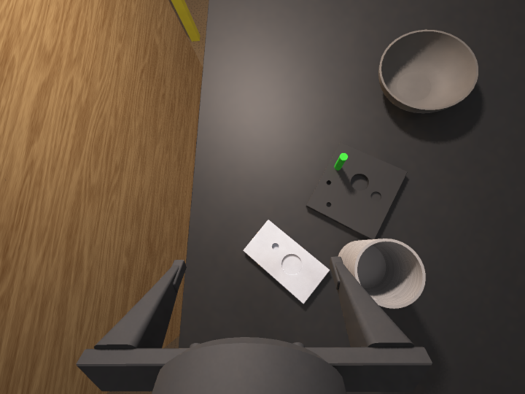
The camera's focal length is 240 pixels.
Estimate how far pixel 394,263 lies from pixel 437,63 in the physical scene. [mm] Approximately 350 mm.
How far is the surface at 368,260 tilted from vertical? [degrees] Approximately 90 deg.
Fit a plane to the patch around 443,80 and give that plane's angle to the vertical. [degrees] Approximately 54 deg.
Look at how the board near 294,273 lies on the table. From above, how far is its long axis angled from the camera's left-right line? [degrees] Approximately 40 deg.
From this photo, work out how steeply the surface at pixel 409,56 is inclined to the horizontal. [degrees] Approximately 44 deg.
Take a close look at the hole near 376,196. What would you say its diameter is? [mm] Approximately 16 mm.
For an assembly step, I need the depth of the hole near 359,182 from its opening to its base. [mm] Approximately 10 mm.
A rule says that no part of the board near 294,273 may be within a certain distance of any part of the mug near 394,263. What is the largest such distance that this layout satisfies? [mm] Approximately 14 mm.
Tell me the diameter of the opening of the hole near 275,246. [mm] Approximately 12 mm.
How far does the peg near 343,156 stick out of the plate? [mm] Approximately 48 mm.
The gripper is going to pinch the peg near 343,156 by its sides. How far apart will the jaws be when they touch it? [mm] Approximately 11 mm.
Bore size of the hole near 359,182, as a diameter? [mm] Approximately 29 mm.
